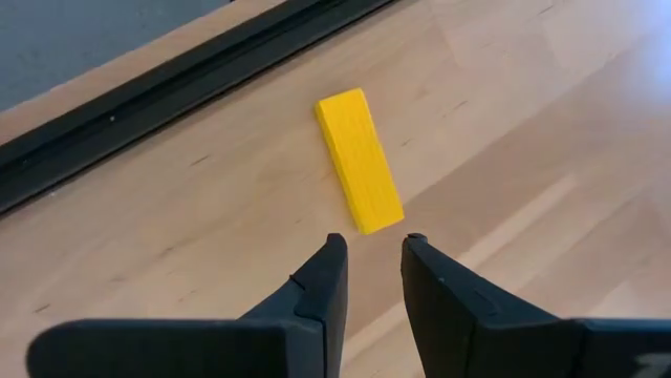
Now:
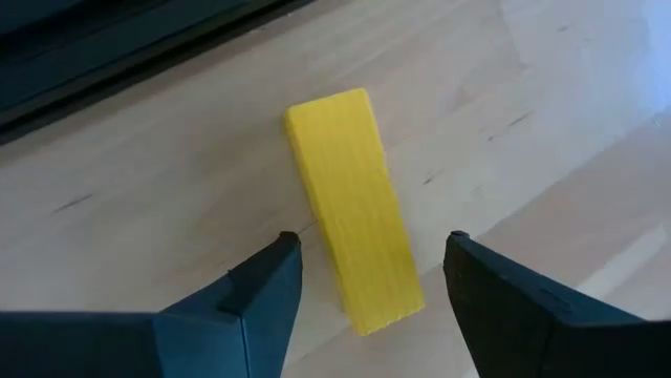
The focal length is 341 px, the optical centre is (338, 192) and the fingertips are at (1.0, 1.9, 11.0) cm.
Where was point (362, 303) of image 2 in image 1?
[366, 212]
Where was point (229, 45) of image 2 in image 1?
[280, 69]
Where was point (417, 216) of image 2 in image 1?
[398, 167]
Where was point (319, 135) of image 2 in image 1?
[336, 117]
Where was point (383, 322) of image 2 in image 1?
[379, 225]
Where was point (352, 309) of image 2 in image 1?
[360, 215]
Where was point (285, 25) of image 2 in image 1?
[313, 54]
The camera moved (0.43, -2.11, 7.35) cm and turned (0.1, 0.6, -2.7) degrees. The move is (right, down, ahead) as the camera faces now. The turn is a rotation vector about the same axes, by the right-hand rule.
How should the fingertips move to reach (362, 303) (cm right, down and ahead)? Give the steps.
In image 1: (366, 212)
Lens distortion: small
Corrected for the turn = (366, 212) rotated by (-0.1, -0.6, 2.7) degrees = (361, 214)
Parallax in y = 214 - 303 = -89 px
Pixels from centre = 214 - 192 = 22 px
Depth = (focal length * move down - pixels from centre * move ahead) / parallax = (341 * (-2.11) - 22 * 7.35) / (-89) = (-719.51 - 161.7) / (-89) = -881.21 / (-89) = 9.9 cm
Right of the camera = (x - centre x) * depth / focal length = (362 - 338) * 9.9 / 341 = 0.7 cm
Down from the camera = (y - centre y) * depth / focal length = (303 - 192) * 9.9 / 341 = 3.2 cm
Offset = (right, down, depth) - fingertips = (0.7, 3.2, 9.9) - (1.0, 1.9, 11.0) = (-0.3, 1.3, -1.1) cm
Is that point where the fingertips would close? yes
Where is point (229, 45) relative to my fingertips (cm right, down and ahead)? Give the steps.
In image 1: (280, 69)
Lens distortion: small
Corrected for the turn = (280, 69) rotated by (-0.1, -0.6, 2.7) degrees = (282, 67)
Parallax in x = 282 - 229 = 53 px
Pixels from centre = 282 - 338 = -56 px
Depth = (focal length * move right - pixels from centre * move ahead) / parallax = (341 * 0.43 - (-56) * 7.35) / 53 = (146.63 - (-411.6)) / 53 = 558.23 / 53 = 10.5 cm
Right of the camera = (x - centre x) * depth / focal length = (229 - 338) * 10.5 / 341 = -3.4 cm
Down from the camera = (y - centre y) * depth / focal length = (45 - 192) * 10.5 / 341 = -4.5 cm
Offset = (right, down, depth) - fingertips = (-3.4, -4.5, 10.5) - (1.0, 1.9, 11.0) = (-4.4, -6.4, -0.5) cm
Is that point where the fingertips would close? no
